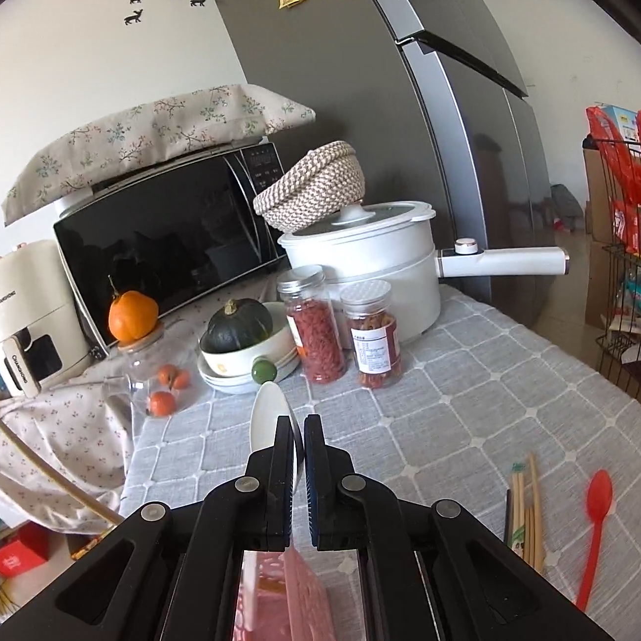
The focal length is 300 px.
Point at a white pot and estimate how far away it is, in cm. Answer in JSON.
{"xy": [385, 241], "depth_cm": 33.6}
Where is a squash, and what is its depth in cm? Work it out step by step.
Position in the image: (243, 323)
Edge pixels: (206, 331), (271, 317)
Size in pixels = sqrt((271 - 206)^2 + (331 - 317)^2) = 66 px
Real size: about 9.9 cm
Depth = focal length * real size / size in pixels = 300 * 9.9 / 66 = 45.0 cm
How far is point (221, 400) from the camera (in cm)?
43.5
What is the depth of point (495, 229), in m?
0.467
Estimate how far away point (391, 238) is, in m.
0.336
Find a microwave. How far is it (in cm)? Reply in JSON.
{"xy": [174, 230], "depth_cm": 47.5}
